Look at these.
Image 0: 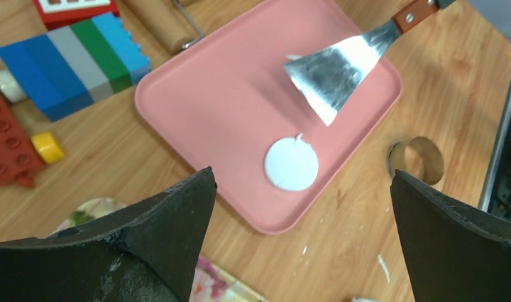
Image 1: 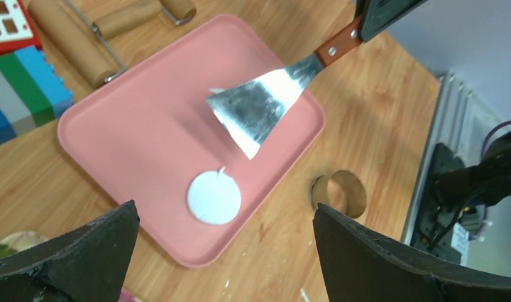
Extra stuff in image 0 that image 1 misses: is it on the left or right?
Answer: Left.
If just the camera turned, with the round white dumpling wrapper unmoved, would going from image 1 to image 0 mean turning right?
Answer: No.
